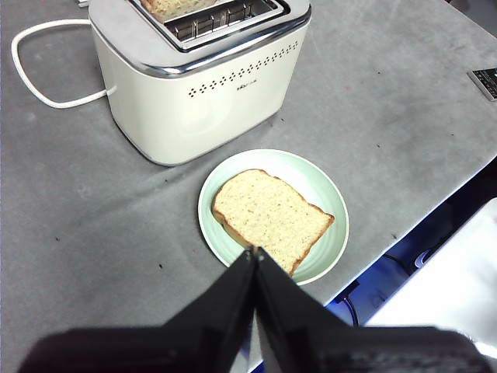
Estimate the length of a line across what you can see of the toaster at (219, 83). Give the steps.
Real span ≈ 24.6 cm
Opposite edges: (104, 83), (289, 83)
Span in pixels = 289 - 104 = 185 px
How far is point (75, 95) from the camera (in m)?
0.54
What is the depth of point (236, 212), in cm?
45.3
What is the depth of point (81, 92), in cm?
54.1
